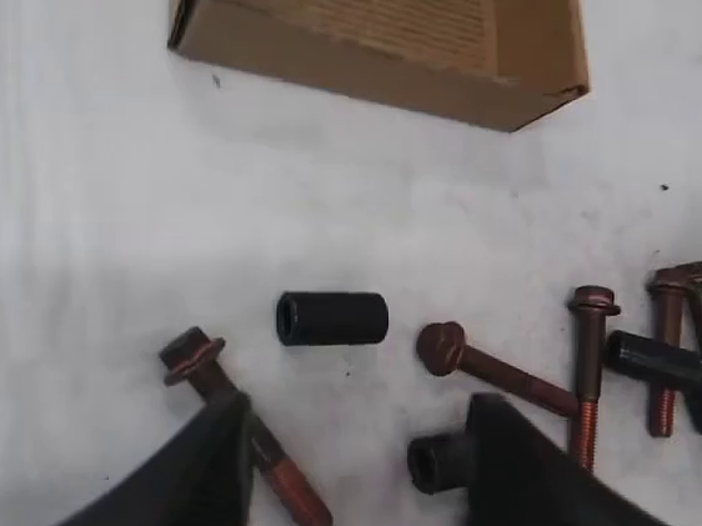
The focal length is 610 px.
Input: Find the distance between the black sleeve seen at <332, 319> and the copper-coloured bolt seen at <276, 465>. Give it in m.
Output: Approximately 0.048 m.
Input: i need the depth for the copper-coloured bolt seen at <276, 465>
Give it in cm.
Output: Approximately 18.7 cm.
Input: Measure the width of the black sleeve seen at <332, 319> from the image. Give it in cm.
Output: Approximately 1.7 cm.
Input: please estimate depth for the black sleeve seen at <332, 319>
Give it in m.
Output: Approximately 0.197 m.
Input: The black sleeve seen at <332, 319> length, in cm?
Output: Approximately 3.7 cm.
